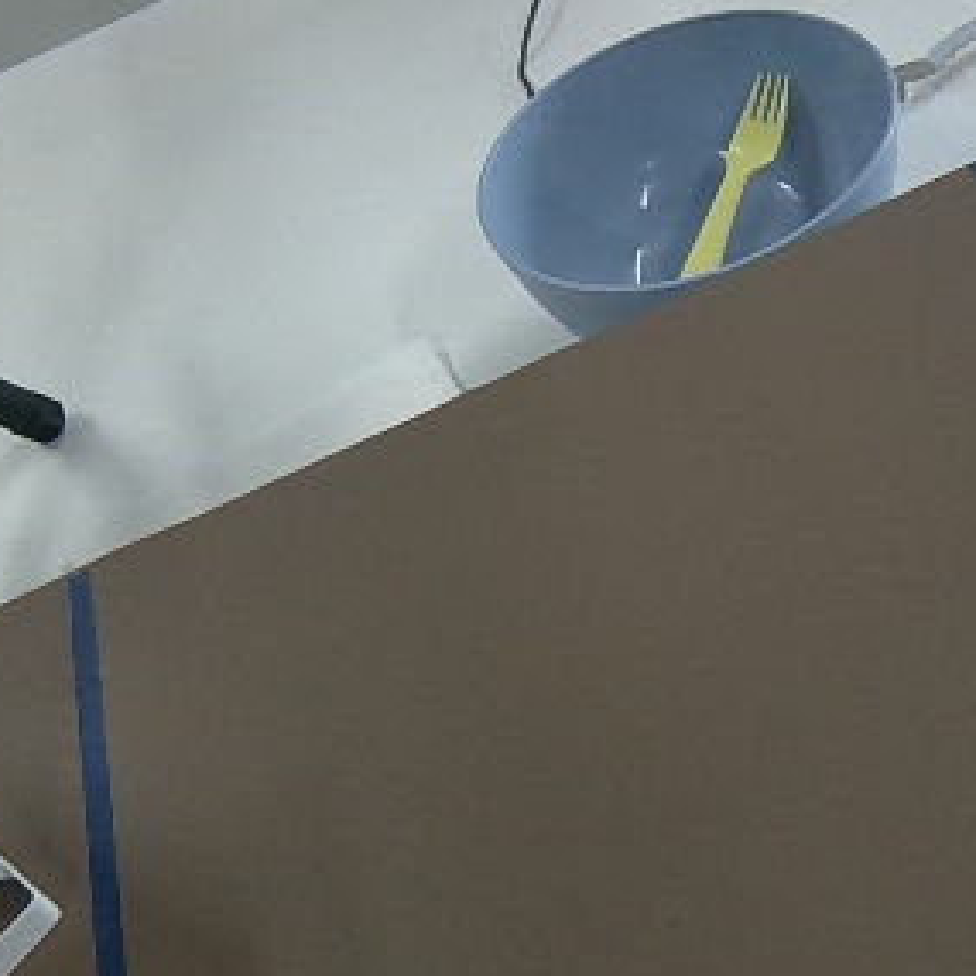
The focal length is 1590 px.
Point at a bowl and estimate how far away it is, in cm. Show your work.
Position in the image: (597, 186)
Edge pixels: (489, 243), (881, 61)
Apparent span = sqrt((881 - 489)^2 + (243 - 61)^2) = 432 px
Actual span: about 19.5 cm
Distance from the camera = focal length * actual span / apparent span = 1590 * 19.5 / 432 = 71.8 cm
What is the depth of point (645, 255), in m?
0.771
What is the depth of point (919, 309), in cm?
59.7
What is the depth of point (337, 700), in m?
0.555
